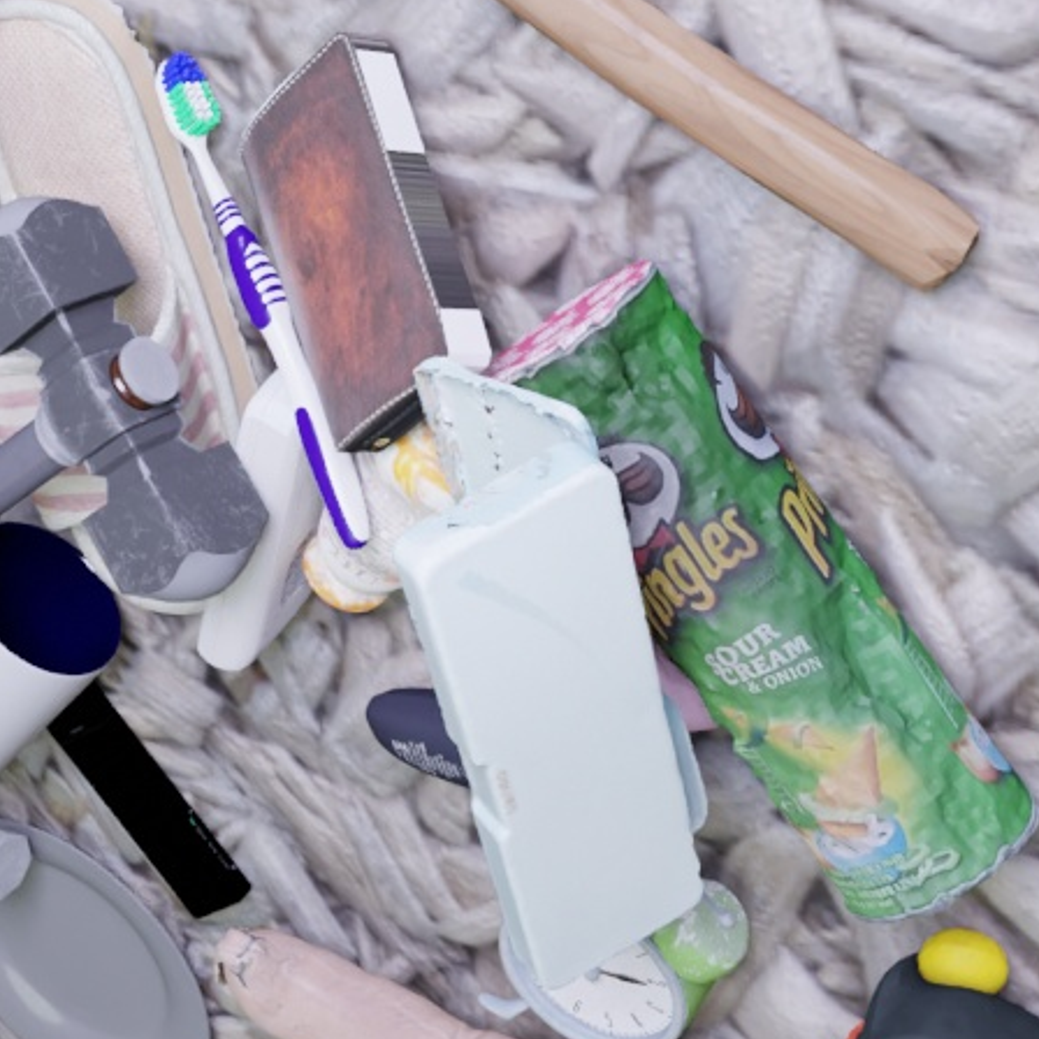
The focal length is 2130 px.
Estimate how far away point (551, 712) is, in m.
0.628
